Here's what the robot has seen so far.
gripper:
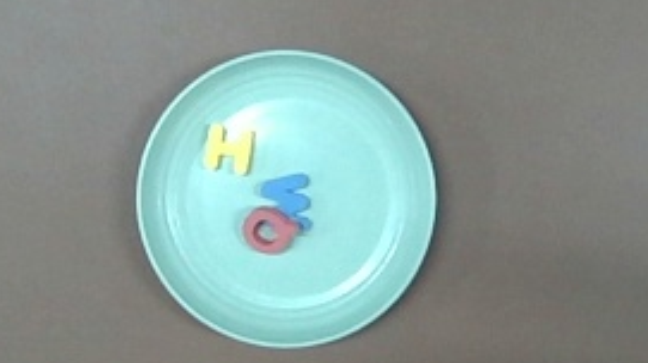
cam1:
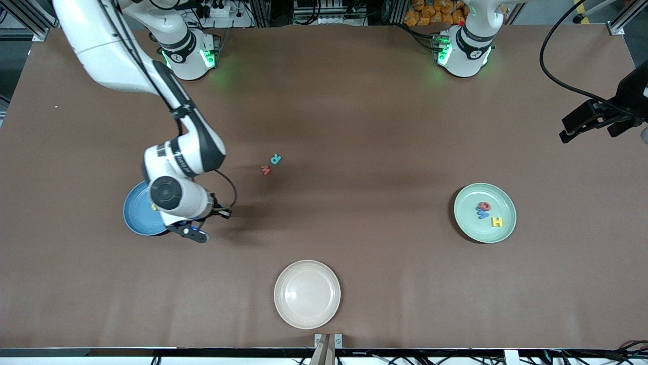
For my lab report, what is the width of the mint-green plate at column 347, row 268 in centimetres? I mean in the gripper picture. 20
